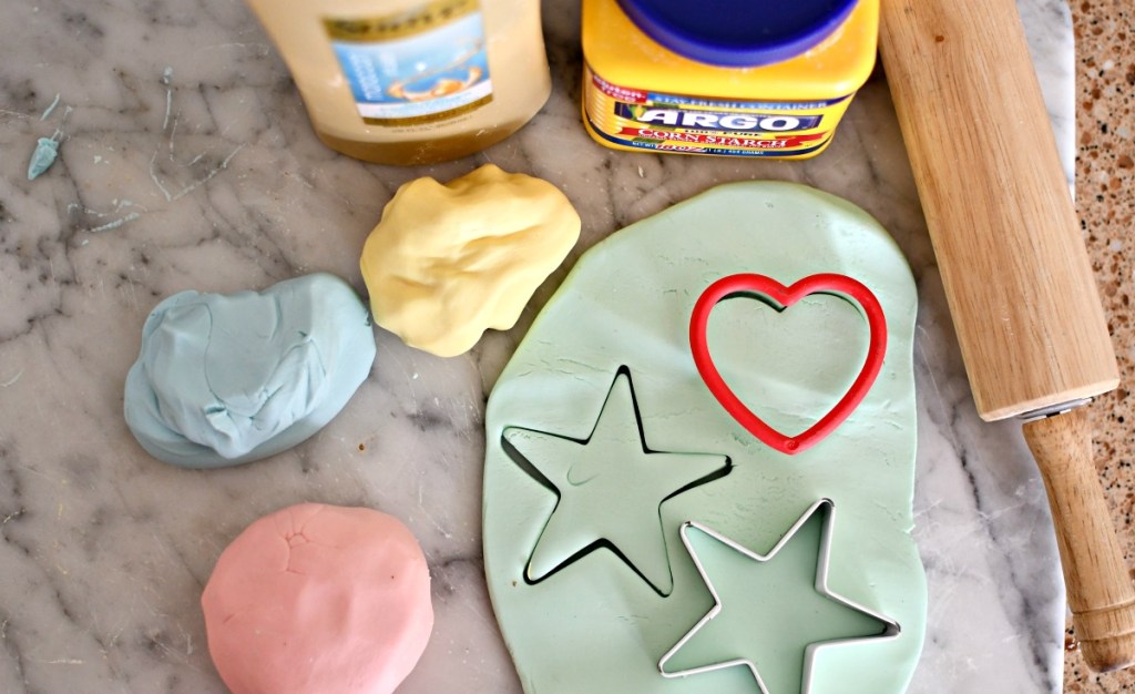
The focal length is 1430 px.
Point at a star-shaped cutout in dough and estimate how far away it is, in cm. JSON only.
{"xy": [610, 490], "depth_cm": 50.6}
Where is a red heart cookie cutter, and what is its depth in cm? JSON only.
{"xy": [786, 303], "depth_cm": 50.5}
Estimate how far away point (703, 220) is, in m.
0.522
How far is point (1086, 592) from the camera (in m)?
0.500
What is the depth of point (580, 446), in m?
0.510
